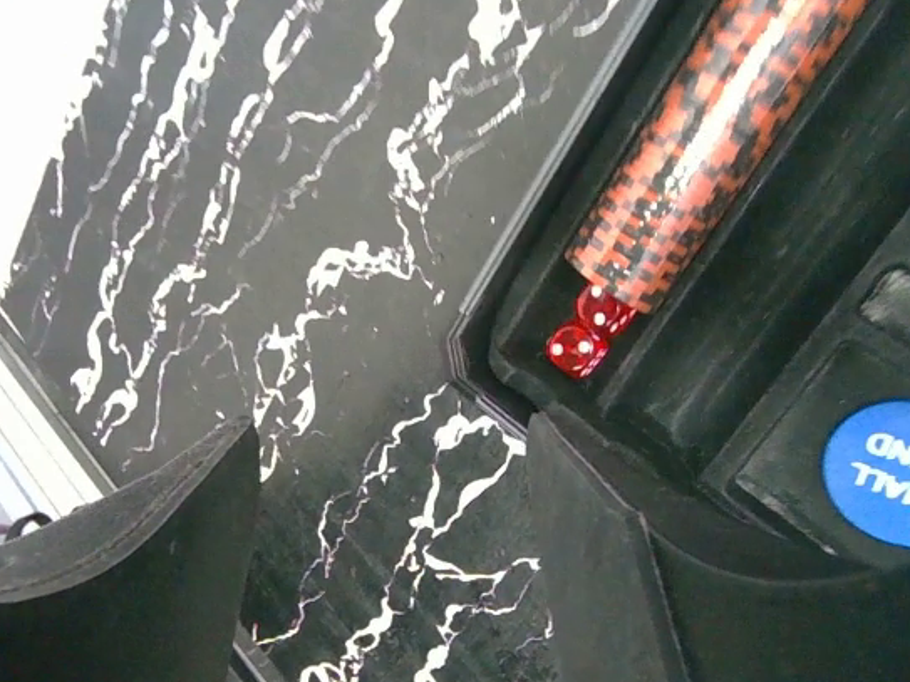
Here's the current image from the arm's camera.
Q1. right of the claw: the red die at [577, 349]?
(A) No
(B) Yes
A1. (B)

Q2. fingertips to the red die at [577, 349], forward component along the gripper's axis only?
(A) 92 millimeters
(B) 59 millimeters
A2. (A)

